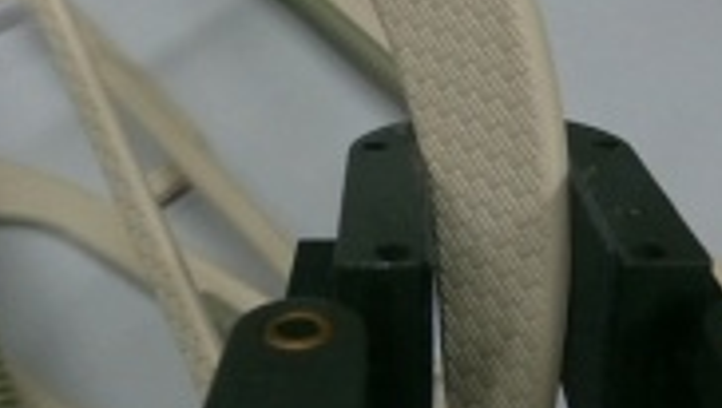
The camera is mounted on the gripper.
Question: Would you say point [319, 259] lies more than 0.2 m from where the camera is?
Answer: No

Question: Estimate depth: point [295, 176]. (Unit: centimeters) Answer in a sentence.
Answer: Point [295, 176] is at a depth of 19.5 cm.

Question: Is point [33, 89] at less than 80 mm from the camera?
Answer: No

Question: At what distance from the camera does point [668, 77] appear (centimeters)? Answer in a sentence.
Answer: The depth of point [668, 77] is 21.5 cm.

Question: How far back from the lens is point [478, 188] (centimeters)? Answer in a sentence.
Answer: The distance between the lens and point [478, 188] is 9.4 cm.

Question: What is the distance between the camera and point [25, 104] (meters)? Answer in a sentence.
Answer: Point [25, 104] is at a depth of 0.201 m.

